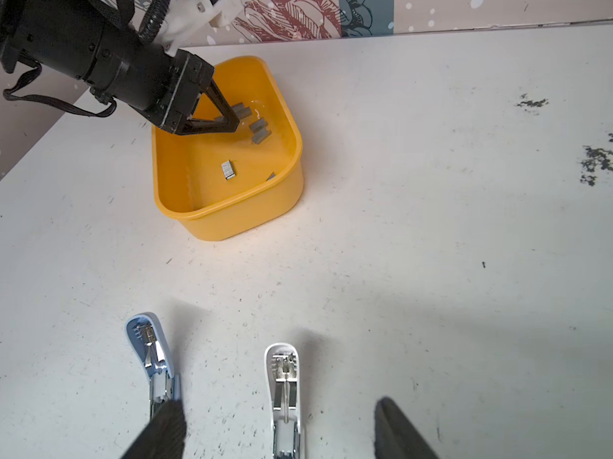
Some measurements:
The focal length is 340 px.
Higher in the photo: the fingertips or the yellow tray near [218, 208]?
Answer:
The yellow tray near [218, 208] is higher in the photo.
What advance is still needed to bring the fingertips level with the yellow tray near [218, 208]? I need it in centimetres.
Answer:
Still 22.8 cm.
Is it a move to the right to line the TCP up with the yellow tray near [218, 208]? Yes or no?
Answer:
No.
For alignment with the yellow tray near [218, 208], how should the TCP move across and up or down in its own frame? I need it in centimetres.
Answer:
It's 5.3 cm left and 4.4 cm down.
